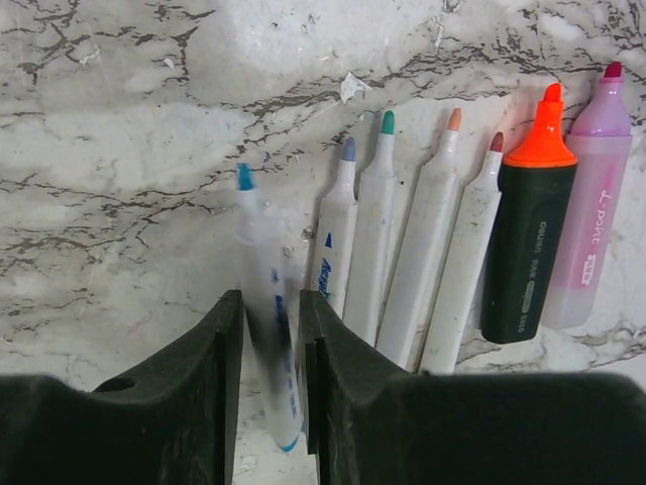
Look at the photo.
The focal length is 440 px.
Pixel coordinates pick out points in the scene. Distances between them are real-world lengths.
* **direct distance point <78, 271>–point <633, 146>:** 215mm
* **range point <1, 328> to point <481, 427>:** 151mm
* **nearest to cam (point <78, 271>|point <471, 107>):** point <78, 271>
* **farther-by point <633, 146> vs point <367, 239>:** 33mm
* **point <394, 55> camera distance:** 143mm
